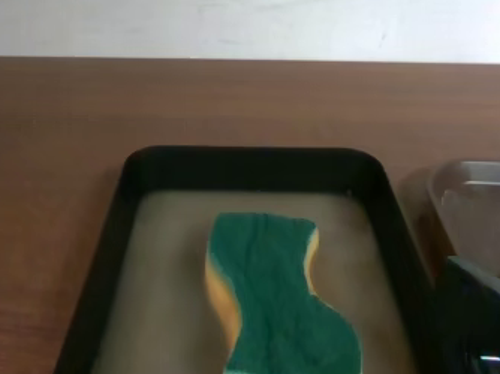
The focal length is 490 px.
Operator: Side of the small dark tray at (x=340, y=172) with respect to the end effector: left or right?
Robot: Right
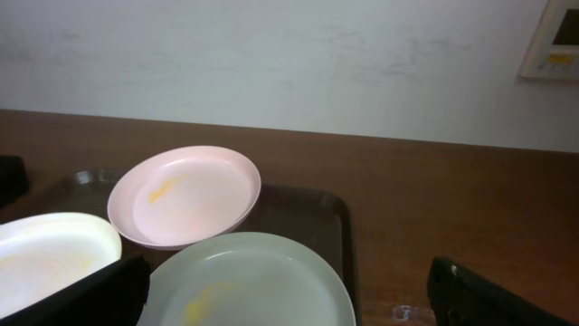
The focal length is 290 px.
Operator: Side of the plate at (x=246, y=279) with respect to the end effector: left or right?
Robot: Left
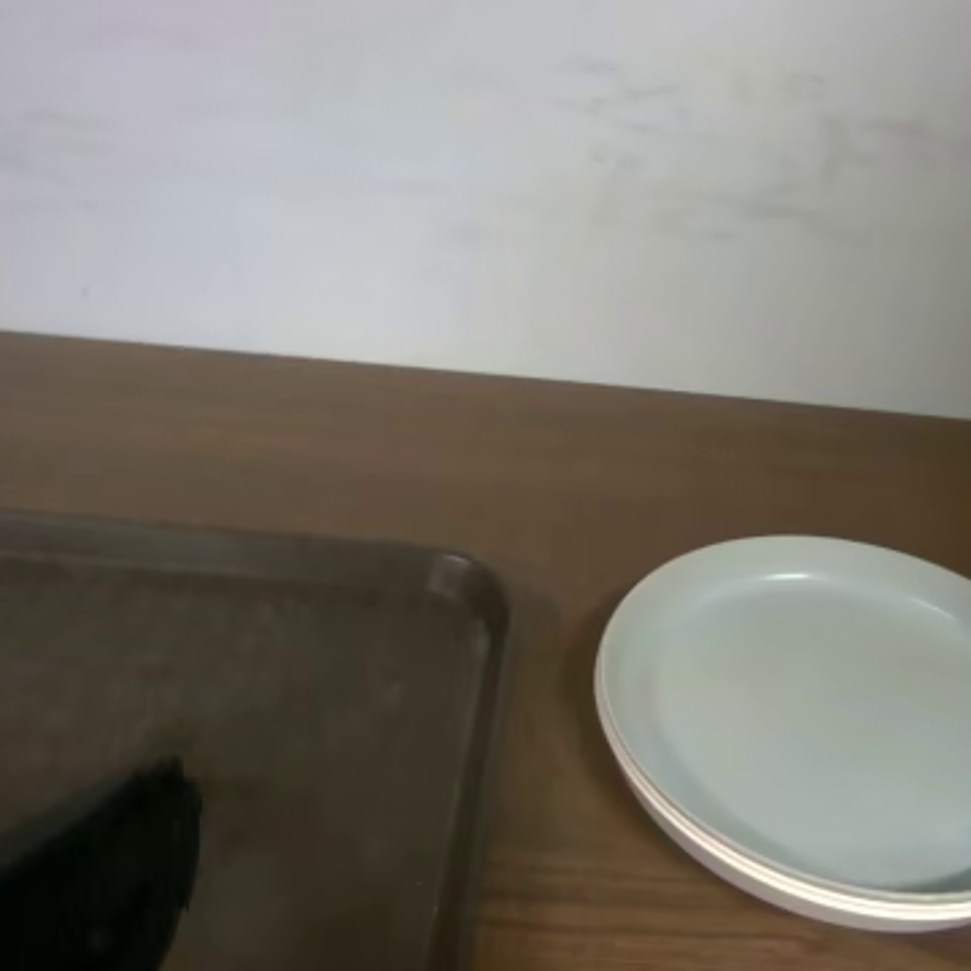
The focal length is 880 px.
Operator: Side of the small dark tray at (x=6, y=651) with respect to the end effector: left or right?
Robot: Left
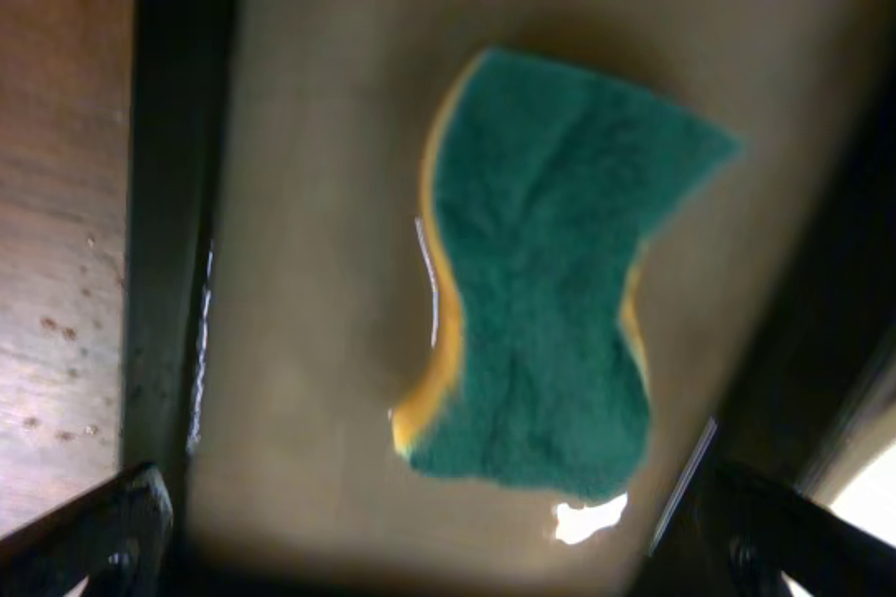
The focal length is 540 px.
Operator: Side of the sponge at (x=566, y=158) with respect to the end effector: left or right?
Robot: Right
